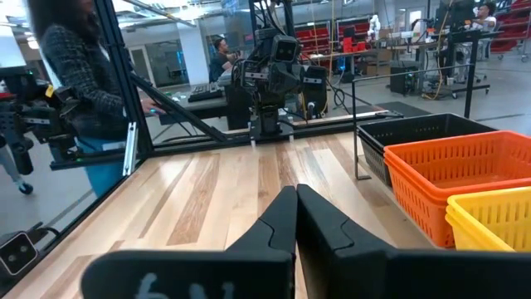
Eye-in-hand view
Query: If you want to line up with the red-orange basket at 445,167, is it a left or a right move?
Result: right
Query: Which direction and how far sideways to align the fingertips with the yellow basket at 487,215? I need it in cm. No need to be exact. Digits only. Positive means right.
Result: 16
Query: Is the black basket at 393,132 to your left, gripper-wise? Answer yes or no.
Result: No
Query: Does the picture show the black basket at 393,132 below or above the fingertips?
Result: Above
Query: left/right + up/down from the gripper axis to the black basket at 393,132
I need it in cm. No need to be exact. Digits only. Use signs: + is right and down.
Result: (20, 7)
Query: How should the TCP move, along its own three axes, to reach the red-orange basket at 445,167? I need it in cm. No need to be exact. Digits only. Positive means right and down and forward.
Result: (21, 8, 21)
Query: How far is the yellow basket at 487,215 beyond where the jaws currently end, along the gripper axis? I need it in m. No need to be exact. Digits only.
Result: 0.08
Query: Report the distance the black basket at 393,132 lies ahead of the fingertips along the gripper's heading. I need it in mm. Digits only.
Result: 330
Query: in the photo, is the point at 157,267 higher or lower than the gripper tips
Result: Lower
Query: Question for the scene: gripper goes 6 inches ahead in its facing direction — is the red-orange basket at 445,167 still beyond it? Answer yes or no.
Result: Yes
